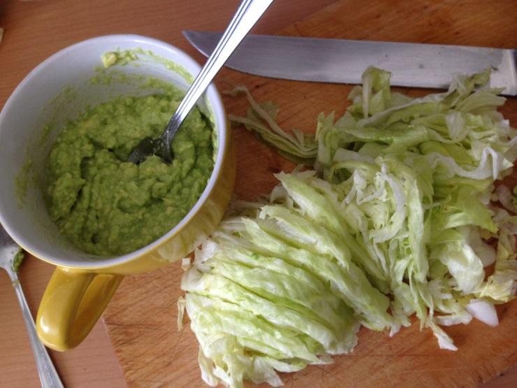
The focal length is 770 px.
Is it the knife blade or the mug handle at (73,306) that's closer to the camera? Answer in JSON. -> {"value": "mug handle"}
Could you tell me the width of the knife blade (centimeters)? Answer in JSON. -> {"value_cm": 2.3}
I'd like the real length of the knife blade, please. (in centimeters) Answer in JSON. -> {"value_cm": 19.3}
